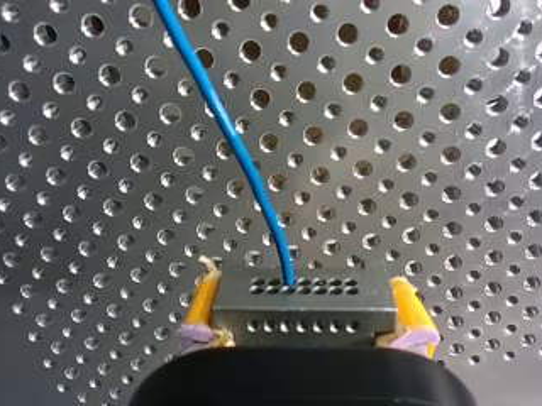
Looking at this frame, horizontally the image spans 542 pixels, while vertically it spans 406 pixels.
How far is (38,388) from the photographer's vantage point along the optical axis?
30.9 cm

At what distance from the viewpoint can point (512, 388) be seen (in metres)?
0.297

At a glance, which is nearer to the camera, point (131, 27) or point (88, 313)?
point (131, 27)

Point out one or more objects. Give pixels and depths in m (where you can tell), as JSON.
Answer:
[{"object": "blue cable", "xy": [234, 148]}, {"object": "grey perforated connector", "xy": [302, 300]}, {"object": "perforated table", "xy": [486, 170], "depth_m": 0.233}]

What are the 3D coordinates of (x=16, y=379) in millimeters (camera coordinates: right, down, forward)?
(-149, 104, 307)

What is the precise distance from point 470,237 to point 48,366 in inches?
9.69

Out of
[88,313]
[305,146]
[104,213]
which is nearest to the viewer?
[305,146]

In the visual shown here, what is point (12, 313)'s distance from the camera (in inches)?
11.13

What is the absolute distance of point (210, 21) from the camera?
20.8cm

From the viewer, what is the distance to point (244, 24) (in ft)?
0.683

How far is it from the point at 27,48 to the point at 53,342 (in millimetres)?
162

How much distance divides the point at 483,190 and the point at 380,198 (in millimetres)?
49

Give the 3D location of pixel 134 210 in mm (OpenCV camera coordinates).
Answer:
(-66, 4, 250)

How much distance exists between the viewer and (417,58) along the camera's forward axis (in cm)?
21.1

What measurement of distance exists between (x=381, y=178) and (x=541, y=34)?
8.7 centimetres

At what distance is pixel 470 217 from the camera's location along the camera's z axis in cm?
24.4

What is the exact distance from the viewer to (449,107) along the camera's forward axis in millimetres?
226

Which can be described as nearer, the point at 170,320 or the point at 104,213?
the point at 104,213
